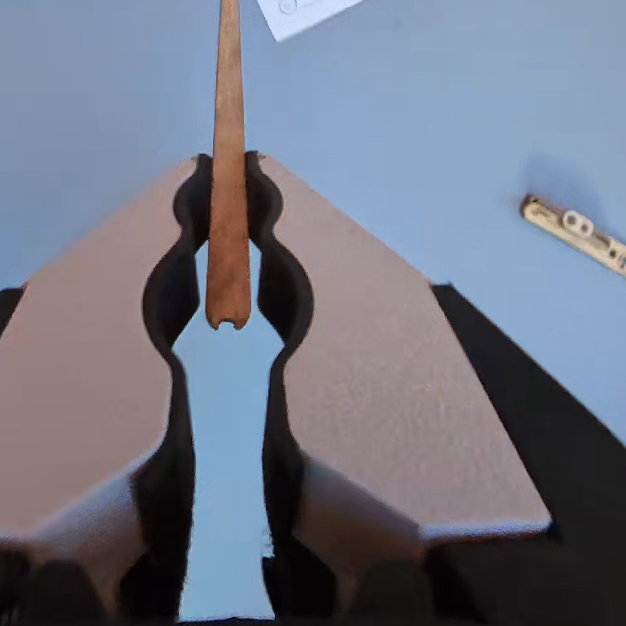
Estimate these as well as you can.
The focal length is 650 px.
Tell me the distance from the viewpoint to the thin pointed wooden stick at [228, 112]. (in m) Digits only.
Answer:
0.137
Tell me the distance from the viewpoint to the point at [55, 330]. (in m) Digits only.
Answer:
0.086
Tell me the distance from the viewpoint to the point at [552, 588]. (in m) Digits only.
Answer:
0.067
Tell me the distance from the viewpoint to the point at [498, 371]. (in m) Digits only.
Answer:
0.087
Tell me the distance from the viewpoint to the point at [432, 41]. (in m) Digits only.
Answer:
0.234
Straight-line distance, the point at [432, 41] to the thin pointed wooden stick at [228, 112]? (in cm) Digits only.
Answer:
12.8
